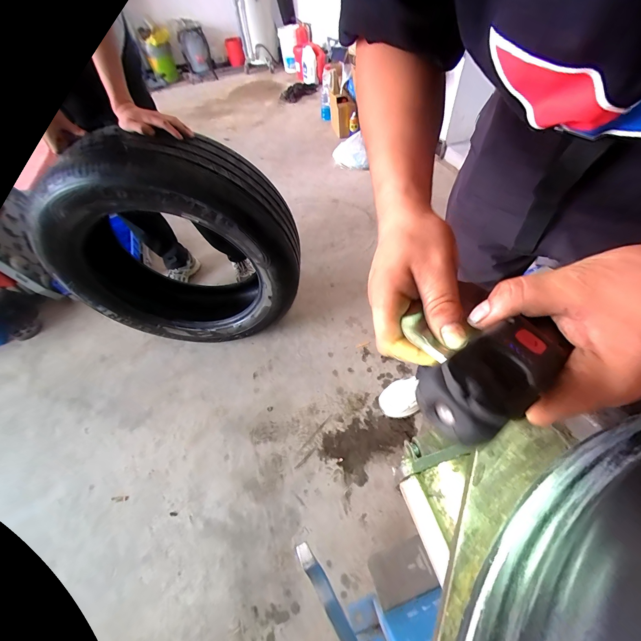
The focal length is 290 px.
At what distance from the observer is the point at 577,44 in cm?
15.9

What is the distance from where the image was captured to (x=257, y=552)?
752 mm

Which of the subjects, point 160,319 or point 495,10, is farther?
point 160,319

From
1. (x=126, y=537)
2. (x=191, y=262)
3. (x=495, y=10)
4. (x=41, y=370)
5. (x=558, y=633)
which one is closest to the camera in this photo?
(x=558, y=633)

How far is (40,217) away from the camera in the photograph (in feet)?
2.218

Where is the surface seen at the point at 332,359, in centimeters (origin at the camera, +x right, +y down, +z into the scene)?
(4.3, 14.3, 107.7)

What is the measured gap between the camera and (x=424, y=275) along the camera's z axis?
0.206 meters

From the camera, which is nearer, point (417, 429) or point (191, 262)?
point (417, 429)

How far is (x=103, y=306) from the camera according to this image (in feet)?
3.080

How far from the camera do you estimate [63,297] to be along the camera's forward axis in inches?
50.79

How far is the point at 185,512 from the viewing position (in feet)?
2.677

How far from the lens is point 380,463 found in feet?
2.821

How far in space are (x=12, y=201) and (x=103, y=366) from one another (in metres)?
0.739

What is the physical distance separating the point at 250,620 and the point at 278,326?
845 millimetres

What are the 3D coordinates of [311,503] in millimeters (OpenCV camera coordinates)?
(-26, 517, 826)

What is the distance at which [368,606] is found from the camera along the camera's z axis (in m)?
0.672

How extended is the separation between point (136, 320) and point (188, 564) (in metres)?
0.734

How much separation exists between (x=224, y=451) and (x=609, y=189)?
105.0 cm

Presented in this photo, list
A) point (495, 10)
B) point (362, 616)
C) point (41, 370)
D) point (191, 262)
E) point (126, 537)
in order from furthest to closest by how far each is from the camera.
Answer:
point (191, 262)
point (41, 370)
point (126, 537)
point (362, 616)
point (495, 10)

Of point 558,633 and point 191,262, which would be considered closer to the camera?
point 558,633

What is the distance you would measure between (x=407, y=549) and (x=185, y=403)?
809mm

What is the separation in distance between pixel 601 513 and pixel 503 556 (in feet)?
0.172

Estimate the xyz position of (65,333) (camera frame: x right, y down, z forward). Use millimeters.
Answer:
(-1107, 56, 1268)
